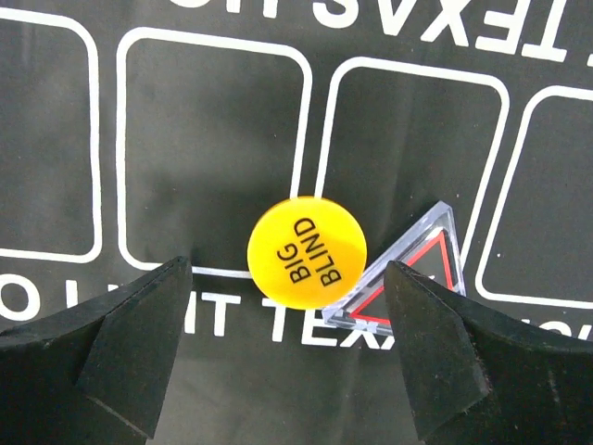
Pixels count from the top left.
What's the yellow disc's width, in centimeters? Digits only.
5.0

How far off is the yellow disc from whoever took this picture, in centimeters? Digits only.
15.1

